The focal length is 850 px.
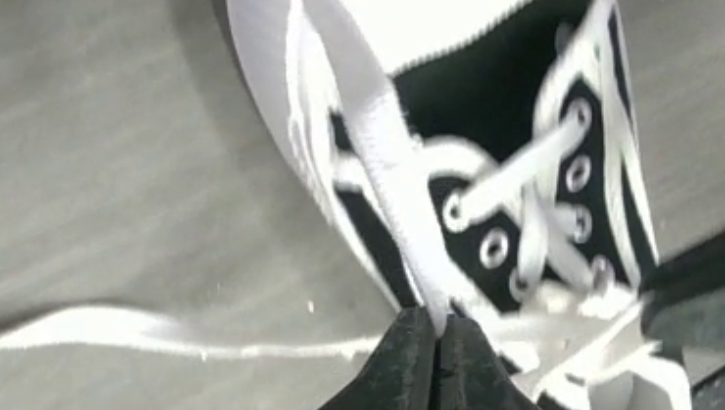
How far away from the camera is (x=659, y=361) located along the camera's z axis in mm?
245

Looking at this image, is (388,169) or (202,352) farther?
(202,352)

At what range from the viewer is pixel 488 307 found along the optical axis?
0.213 m

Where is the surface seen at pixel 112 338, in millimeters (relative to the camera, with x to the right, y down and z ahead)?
(-66, 36, 235)

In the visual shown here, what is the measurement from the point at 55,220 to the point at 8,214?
0.41 inches

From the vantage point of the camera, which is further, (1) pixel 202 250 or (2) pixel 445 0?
(1) pixel 202 250

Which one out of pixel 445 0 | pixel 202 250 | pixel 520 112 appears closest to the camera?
pixel 445 0

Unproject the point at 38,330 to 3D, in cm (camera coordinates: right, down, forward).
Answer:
(-8.1, 3.2, 22.2)

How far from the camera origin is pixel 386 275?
21.2cm

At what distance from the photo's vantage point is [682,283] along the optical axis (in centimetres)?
17.9

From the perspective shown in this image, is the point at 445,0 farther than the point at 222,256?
No

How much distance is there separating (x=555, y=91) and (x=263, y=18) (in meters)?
0.071

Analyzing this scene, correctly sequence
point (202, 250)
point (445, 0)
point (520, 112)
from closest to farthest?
point (445, 0), point (520, 112), point (202, 250)

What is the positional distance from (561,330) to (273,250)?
0.086 metres

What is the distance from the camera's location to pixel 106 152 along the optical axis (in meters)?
0.206

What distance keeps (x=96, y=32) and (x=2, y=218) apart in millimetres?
49

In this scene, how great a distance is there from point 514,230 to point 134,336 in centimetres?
10.8

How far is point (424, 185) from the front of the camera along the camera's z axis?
19.3 cm

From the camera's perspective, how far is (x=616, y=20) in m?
0.210

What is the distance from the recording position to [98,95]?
7.79 inches

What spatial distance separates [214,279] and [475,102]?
9.2 cm

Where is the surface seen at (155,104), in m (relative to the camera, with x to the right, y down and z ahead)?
(-0.048, -0.023, 0.206)

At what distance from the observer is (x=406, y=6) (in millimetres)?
175
